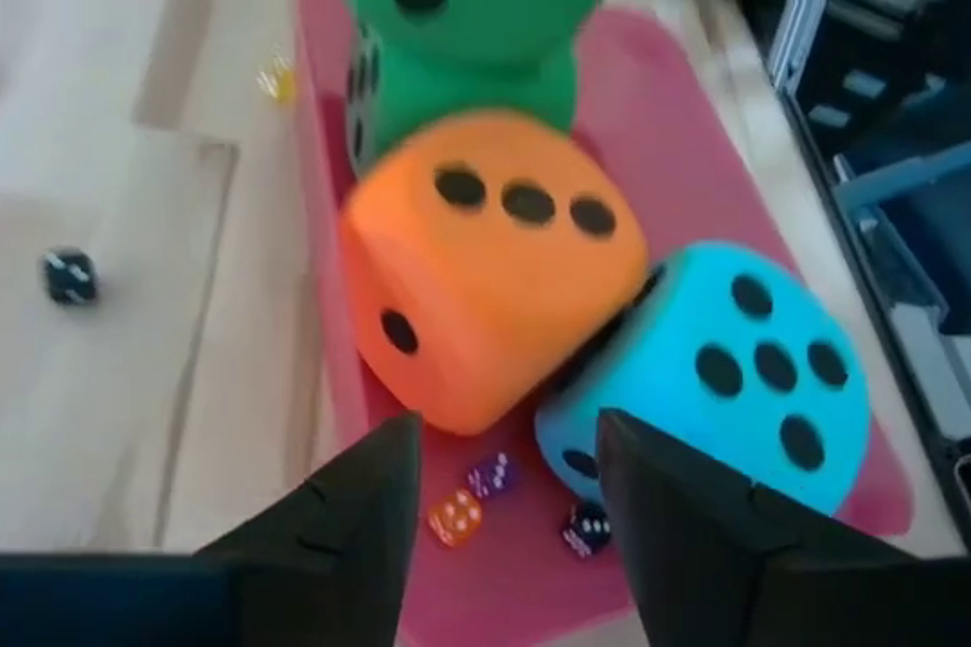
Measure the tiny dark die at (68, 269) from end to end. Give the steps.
Physical size ≈ 1.9 cm
Edges: (66, 248), (74, 307)
Size in the image = √((74 − 66)² + (307 − 248)²) = 60 px
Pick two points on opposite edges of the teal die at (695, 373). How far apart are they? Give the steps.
Physical size ≈ 9.3 cm
Edges: (584, 367), (866, 383)
Size in the image = √((866 − 584)² + (383 − 367)²) = 282 px
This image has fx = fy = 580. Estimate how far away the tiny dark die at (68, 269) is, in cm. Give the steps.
Distance = focal length × physical size / size in the image = 580 × 1.9 / 60 = 18.4 cm
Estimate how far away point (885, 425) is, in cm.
30.9
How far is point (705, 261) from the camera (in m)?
0.192
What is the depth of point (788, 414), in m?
0.172
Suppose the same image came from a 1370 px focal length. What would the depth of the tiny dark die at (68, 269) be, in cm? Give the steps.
Distance = focal length × physical size / size in the image = 1370 × 1.9 / 60 = 43.4 cm
